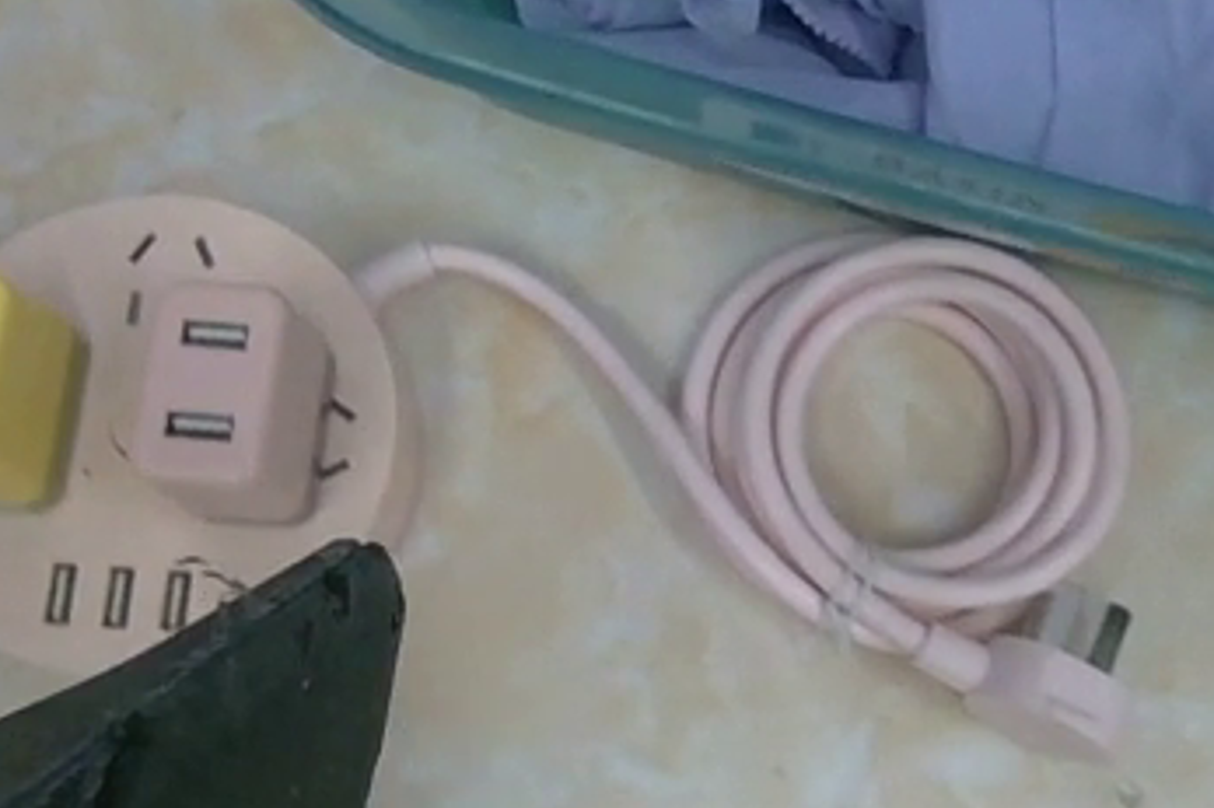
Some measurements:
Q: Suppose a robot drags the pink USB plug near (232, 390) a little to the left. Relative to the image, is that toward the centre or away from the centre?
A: away from the centre
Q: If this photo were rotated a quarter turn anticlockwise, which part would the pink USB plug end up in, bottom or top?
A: bottom
